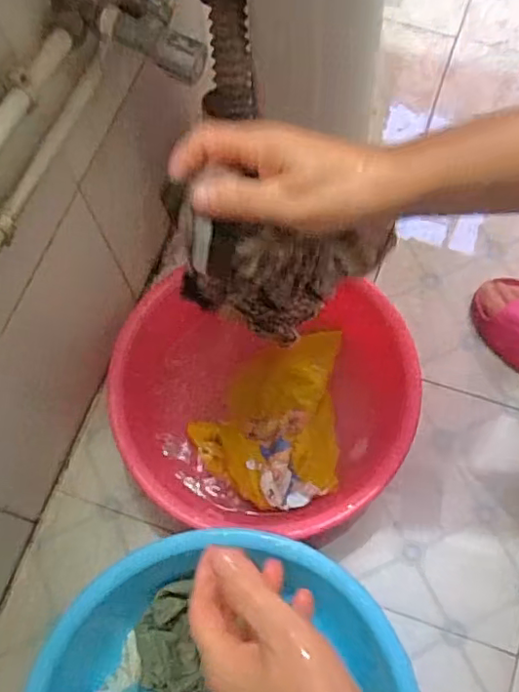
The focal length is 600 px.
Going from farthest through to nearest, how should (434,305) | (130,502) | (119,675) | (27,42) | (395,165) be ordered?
(434,305), (130,502), (119,675), (27,42), (395,165)

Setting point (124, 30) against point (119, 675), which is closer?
point (124, 30)

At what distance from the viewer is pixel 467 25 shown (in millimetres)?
1013

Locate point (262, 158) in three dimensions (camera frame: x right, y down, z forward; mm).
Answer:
(3, -102, 354)

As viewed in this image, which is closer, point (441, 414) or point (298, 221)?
point (298, 221)

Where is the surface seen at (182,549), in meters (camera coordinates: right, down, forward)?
(-0.078, 0.214, 0.593)

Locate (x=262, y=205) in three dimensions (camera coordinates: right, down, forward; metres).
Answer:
(0.003, -0.077, 0.357)

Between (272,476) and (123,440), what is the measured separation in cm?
17.6

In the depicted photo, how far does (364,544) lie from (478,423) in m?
0.220

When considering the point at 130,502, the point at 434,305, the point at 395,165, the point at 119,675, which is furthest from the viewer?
the point at 434,305

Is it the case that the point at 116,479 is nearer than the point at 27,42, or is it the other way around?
the point at 27,42

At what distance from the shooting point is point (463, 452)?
750mm

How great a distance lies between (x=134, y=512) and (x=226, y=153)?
1.704 ft

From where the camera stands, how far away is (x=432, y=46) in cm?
100.5

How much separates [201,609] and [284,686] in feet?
0.218

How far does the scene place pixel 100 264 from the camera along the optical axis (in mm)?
802

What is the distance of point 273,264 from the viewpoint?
40.5cm

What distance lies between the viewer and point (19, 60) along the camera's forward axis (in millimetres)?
498

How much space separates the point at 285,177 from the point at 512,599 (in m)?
0.592

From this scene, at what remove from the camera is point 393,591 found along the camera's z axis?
0.683 metres

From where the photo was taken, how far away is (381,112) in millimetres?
949

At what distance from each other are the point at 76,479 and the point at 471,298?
59.2 centimetres

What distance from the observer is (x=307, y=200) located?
13.82 inches
